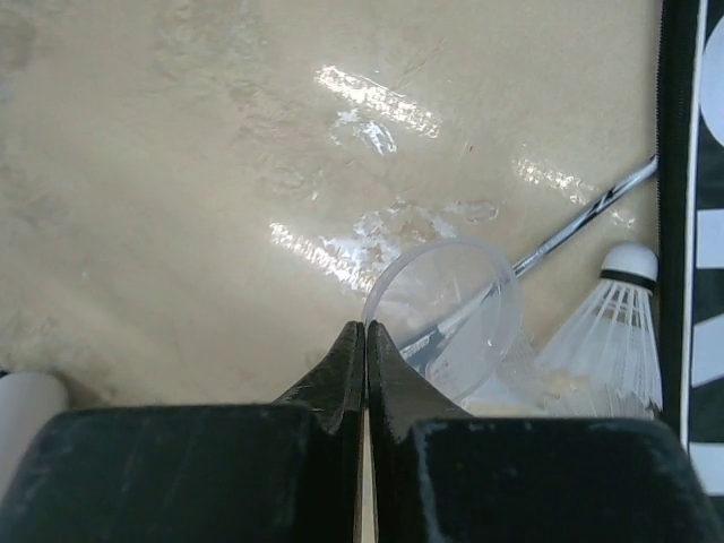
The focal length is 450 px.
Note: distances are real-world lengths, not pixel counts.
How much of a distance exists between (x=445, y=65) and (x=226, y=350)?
253 millimetres

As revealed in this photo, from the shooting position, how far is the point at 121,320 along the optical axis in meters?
0.375

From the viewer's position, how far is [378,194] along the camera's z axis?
0.940 feet

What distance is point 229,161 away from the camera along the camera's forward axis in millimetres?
318

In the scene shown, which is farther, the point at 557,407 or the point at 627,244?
the point at 557,407

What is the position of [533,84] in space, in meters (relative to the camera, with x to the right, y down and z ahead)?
(0.091, -0.109, 0.248)

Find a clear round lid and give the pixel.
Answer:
(445, 296)

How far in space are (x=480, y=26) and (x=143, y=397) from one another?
381mm

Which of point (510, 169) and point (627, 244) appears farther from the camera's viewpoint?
point (510, 169)

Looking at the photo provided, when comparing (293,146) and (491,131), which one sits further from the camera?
(293,146)

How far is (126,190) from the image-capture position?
0.352 meters

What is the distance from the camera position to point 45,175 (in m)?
0.377

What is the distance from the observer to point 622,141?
23.8cm

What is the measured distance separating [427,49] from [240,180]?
153 millimetres

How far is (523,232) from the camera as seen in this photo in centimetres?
26.2

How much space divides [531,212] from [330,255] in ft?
0.429

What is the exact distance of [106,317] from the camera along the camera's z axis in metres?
0.380

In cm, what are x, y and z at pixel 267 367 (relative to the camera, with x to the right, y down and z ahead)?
(-7.8, 6.7, 33.5)
